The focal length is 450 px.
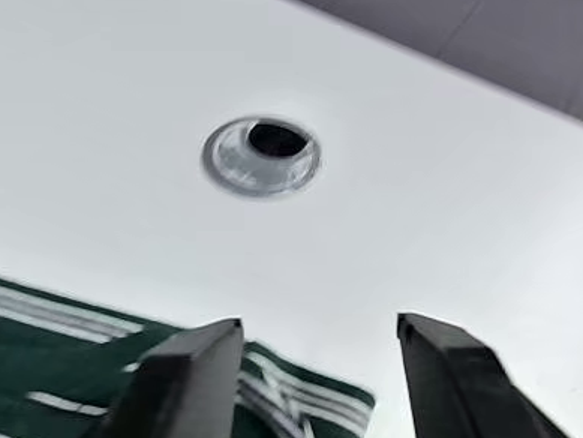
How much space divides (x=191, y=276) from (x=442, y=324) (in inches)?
5.31

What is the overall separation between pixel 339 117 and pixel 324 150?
2.6 cm

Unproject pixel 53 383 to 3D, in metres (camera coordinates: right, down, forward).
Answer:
(-0.083, 0.058, 0.164)

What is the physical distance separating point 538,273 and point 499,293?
0.024 metres

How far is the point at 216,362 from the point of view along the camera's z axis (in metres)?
0.081

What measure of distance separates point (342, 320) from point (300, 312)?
18 millimetres

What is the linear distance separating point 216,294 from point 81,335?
2.02 inches

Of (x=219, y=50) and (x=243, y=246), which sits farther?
(x=219, y=50)

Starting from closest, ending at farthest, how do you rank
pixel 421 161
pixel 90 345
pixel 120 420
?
1. pixel 120 420
2. pixel 90 345
3. pixel 421 161

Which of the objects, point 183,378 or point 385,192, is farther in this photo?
point 385,192

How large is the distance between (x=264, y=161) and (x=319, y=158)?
0.094ft

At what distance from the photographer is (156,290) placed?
193mm

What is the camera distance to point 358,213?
0.722ft

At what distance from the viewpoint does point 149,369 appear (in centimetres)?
7.4

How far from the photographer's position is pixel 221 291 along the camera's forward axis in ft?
0.634

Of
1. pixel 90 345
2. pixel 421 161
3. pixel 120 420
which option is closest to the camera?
pixel 120 420

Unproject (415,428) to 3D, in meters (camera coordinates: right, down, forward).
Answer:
(0.023, 0.038, 0.077)

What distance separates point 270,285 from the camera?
0.196 m

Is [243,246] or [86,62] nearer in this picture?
[243,246]

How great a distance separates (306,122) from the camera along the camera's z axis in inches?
10.08

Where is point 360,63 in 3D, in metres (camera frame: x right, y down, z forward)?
(0.043, -0.094, 0.288)

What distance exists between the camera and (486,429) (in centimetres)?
5.4

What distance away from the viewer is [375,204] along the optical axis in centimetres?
22.3
